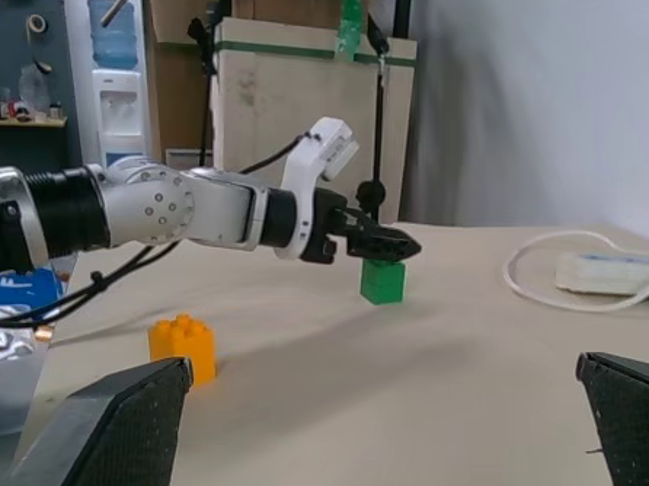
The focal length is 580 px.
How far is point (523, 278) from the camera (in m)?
0.640
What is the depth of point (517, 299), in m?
0.588
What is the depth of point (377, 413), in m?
0.377
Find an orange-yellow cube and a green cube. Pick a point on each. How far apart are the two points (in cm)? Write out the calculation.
Orange-yellow cube: pixel (186, 336), depth ≈ 35.3 cm
Green cube: pixel (384, 278), depth ≈ 53.4 cm
Difference across the image ≈ 13.8 cm
Depth difference = 53.4 - 35.3 = 18.1 cm
Straight-line distance = sqrt(difference across the image^2 + depth difference^2) = sqrt(13.8^2 + 18.1^2) = 22.8 cm
